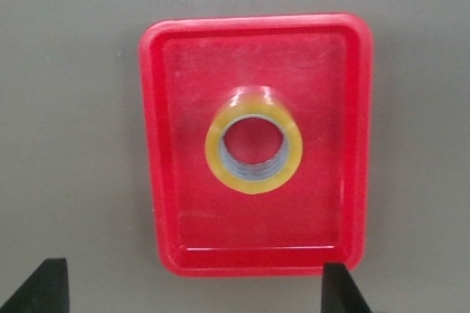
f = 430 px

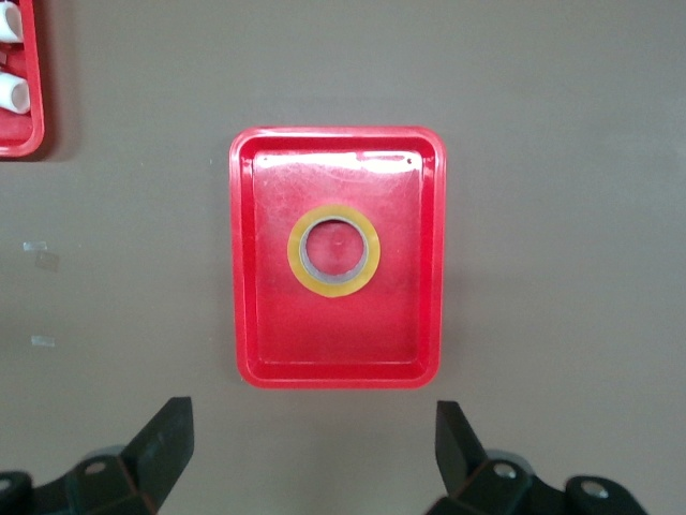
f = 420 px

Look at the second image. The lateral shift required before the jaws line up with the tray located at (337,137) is 4 mm to the right.
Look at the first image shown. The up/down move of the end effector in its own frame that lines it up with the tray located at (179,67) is 74 mm up.
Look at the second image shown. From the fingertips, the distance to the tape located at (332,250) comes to 391 mm.
